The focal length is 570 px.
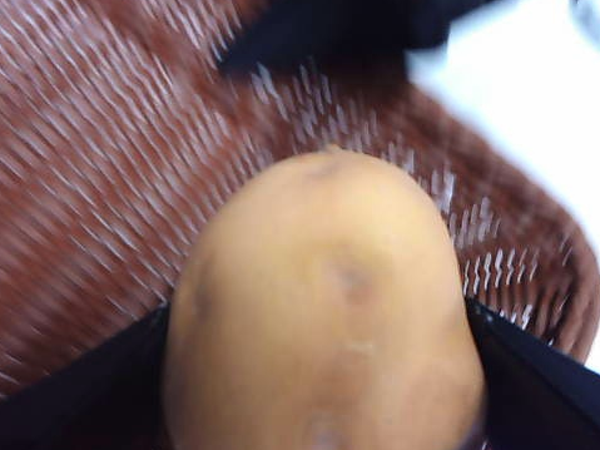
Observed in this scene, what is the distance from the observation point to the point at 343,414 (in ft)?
0.276

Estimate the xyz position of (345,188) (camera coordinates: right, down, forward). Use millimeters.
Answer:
(8, -7, 101)

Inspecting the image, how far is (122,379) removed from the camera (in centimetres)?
8.7

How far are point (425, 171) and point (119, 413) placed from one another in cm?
17.5

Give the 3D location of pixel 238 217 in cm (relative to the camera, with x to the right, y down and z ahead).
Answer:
(-1.1, -0.1, 10.3)

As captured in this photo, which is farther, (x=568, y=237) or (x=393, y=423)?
(x=568, y=237)

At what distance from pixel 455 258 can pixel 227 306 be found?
0.046 metres

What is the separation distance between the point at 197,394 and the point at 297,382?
0.058 feet

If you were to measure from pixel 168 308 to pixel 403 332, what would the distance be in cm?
4.5

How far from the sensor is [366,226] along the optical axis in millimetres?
97

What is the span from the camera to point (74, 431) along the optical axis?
0.243 feet

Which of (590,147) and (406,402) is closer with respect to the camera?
(406,402)

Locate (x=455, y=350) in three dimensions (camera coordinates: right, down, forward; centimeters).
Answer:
(2.6, 2.1, 9.6)

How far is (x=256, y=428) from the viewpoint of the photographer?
3.28 inches

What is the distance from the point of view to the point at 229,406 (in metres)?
0.087

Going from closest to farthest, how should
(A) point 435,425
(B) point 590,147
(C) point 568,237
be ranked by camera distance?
1. (A) point 435,425
2. (C) point 568,237
3. (B) point 590,147

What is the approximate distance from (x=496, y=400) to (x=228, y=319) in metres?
0.048

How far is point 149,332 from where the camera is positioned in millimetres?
100

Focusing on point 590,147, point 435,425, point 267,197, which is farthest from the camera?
point 590,147

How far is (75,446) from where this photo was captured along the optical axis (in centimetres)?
5.7

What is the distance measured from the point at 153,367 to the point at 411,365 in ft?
0.143

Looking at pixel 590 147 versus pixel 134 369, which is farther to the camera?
pixel 590 147

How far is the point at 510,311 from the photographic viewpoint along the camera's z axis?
0.733ft
